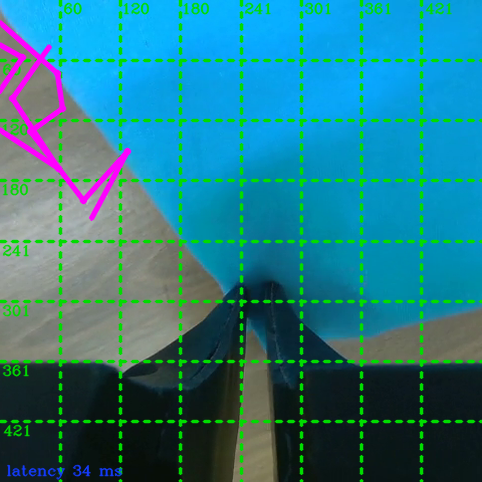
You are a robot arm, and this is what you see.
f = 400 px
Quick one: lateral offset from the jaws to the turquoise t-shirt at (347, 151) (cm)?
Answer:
Roughly 3 centimetres to the right for the turquoise t-shirt at (347, 151).
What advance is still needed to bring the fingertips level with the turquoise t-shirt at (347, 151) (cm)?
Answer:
Estimated 3 centimetres.
